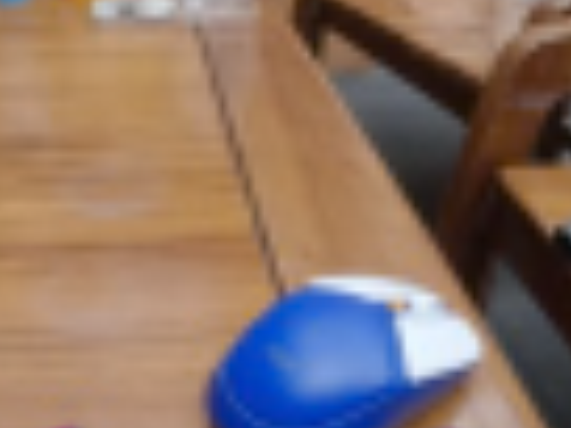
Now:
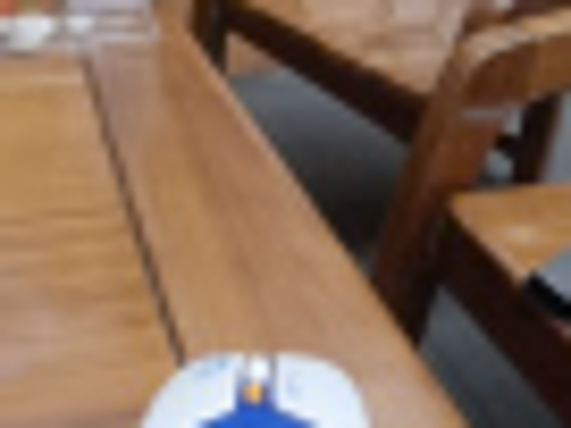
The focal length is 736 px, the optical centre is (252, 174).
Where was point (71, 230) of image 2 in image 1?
[182, 138]
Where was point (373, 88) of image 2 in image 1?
[450, 79]
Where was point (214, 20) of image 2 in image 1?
[313, 16]
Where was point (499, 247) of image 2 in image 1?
[537, 208]
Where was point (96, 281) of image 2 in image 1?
[198, 168]
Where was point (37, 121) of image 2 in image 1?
[159, 69]
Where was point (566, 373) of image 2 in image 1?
out of view
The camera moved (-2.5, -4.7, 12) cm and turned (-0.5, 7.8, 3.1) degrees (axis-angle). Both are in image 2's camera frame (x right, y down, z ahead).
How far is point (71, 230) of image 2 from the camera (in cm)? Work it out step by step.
In image 1: (182, 138)
Lens distortion: small
With the camera's turn undone = (182, 138) rotated by (0.5, -7.8, -3.1) degrees = (77, 137)
Parallax in y = 137 - 230 = -93 px
Pixels from centre = 137 - 174 = -37 px
Depth = (focal length * move down - pixels from centre * move ahead) / parallax = (736 * (-4.7) - (-37) * 12) / (-93) = (-3459.2 - (-444)) / (-93) = -3015.2 / (-93) = 32.4 cm
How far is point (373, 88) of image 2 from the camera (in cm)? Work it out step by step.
In image 1: (450, 79)
Lens distortion: small
With the camera's turn undone = (450, 79) rotated by (0.5, -7.8, -3.1) degrees = (341, 67)
Parallax in x = 341 - 373 = -32 px
Pixels from centre = 341 - 252 = 89 px
Depth = (focal length * move right - pixels from centre * move ahead) / parallax = (736 * (-2.5) - 89 * 12) / (-32) = (-1840 - 1068) / (-32) = -2908 / (-32) = 90.9 cm
